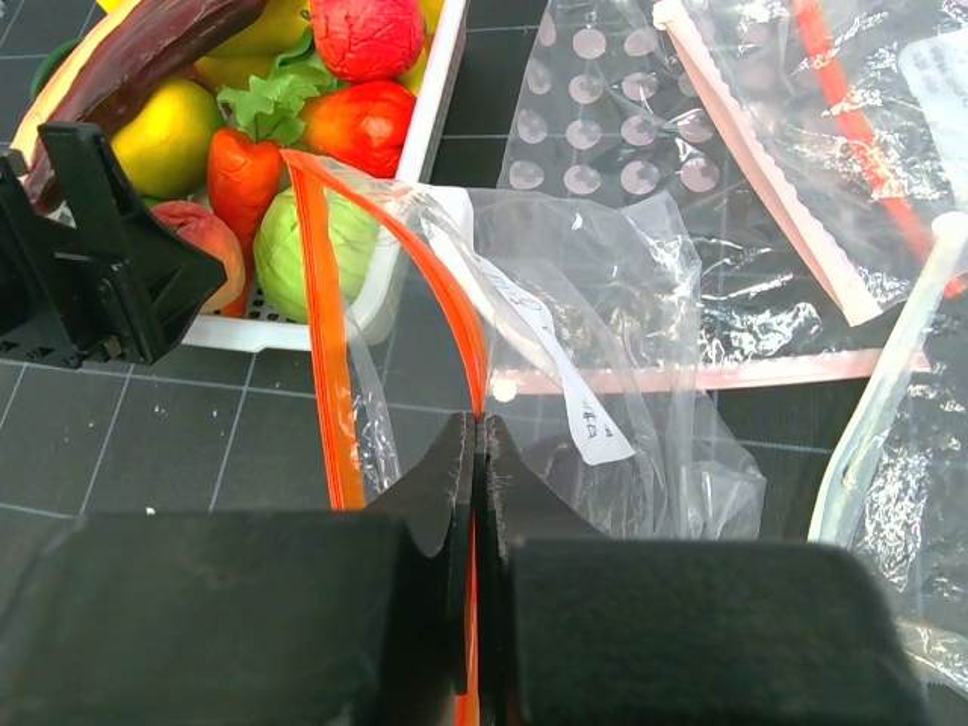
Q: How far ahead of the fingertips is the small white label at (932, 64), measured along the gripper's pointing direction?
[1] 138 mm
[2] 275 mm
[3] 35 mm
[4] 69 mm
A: 2
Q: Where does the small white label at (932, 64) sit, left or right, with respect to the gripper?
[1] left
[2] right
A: 2
